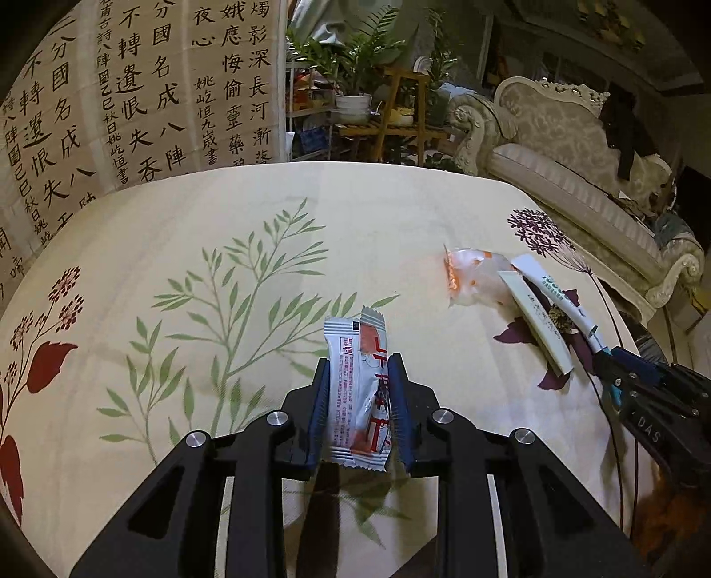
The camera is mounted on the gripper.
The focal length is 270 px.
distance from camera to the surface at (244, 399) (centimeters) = 13
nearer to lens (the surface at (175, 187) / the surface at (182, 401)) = surface at (182, 401)
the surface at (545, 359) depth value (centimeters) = 15
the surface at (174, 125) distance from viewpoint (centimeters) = 53
